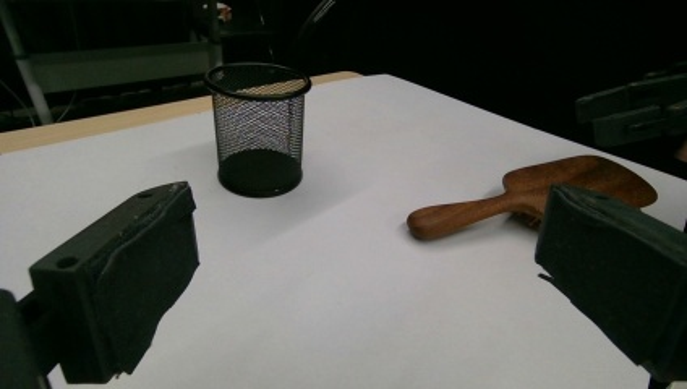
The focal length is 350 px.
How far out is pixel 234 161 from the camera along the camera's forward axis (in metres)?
0.306

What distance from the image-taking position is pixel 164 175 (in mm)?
337

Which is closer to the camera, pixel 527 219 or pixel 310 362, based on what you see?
pixel 310 362

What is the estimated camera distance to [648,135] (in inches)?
10.50

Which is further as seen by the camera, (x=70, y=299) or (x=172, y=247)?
(x=172, y=247)

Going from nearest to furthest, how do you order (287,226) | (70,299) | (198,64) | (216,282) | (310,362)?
(70,299) < (310,362) < (216,282) < (287,226) < (198,64)

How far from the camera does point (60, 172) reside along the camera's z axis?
32.1cm

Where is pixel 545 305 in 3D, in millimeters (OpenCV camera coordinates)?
(149, 82, 259)

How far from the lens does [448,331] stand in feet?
0.757

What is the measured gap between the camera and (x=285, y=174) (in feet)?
1.069

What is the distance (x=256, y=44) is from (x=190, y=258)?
225.2cm

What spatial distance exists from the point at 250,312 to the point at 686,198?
0.502 meters

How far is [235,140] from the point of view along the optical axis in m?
0.294

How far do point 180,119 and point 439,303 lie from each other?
14.81 inches

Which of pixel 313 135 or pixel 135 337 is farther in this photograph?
pixel 313 135

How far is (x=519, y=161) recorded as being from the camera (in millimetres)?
452

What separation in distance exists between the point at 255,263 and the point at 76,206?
0.530ft

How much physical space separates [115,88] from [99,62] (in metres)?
0.529

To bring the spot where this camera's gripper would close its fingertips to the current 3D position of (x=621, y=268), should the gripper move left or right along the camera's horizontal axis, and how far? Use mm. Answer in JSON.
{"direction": "right", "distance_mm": 44}

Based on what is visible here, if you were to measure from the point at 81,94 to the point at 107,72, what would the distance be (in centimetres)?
47.4

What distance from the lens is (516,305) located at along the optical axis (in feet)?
0.838

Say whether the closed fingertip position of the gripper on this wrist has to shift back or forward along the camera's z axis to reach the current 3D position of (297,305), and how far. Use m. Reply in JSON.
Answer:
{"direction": "forward", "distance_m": 0.122}

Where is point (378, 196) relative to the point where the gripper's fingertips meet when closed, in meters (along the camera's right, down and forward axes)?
(0.025, 0.000, 0.239)

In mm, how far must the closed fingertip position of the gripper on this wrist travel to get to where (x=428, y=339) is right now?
151

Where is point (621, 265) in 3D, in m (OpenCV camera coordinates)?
(0.054, 0.014, 0.068)

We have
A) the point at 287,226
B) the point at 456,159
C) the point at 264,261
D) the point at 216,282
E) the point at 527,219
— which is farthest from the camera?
the point at 456,159

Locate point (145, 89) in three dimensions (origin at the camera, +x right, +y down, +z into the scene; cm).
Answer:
(-115.4, -60.8, 203.2)
